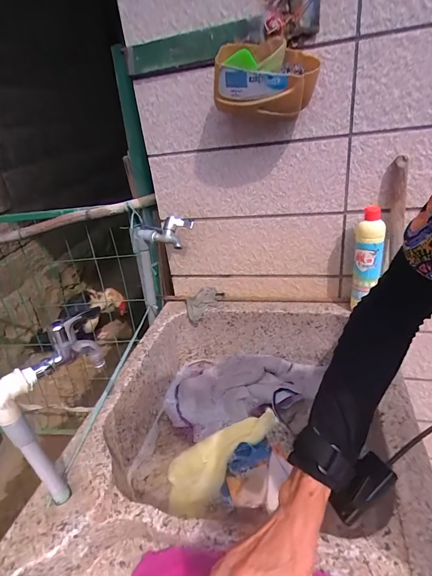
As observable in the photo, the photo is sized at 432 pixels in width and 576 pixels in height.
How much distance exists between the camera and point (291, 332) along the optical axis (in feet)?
2.749

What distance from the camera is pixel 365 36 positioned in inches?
22.29

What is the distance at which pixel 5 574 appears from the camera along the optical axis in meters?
0.403

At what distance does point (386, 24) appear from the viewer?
0.551 m

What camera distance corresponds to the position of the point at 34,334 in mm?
2026

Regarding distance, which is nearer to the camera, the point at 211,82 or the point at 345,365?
the point at 345,365

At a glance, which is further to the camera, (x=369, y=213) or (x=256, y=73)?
(x=369, y=213)

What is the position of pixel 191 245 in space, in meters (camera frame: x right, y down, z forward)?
(-0.063, -0.109, 0.858)

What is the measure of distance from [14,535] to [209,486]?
0.319m

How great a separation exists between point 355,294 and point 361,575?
50.5 centimetres

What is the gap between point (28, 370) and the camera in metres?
0.389

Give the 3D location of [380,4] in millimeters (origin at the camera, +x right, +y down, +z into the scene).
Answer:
(263, -455, 536)

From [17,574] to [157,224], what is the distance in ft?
2.846

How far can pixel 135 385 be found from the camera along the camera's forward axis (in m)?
0.694

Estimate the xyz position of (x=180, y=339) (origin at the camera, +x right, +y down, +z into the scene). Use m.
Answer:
(-0.097, 0.140, 0.904)

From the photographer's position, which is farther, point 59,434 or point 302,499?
point 59,434

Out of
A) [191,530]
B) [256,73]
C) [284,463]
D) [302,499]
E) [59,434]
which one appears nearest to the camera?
[302,499]

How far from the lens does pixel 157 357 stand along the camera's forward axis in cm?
79.3

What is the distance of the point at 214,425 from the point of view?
2.448 feet

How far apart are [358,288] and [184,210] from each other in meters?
0.441

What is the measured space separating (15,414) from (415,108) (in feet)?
2.548

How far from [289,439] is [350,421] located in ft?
1.322

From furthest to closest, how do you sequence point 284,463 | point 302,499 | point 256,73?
point 284,463 → point 256,73 → point 302,499
